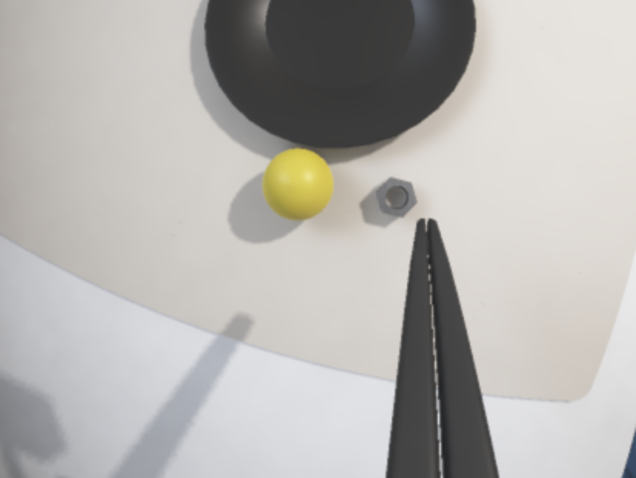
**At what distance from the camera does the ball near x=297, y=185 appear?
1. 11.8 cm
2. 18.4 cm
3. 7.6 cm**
2.

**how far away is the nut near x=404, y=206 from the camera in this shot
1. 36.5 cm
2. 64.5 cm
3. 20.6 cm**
3.

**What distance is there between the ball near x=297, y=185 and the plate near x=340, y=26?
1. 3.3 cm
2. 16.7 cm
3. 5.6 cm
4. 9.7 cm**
4.

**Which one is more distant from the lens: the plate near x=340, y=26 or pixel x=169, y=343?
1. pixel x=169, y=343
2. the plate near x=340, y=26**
1.

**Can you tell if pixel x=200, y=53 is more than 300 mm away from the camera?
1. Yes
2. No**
2.

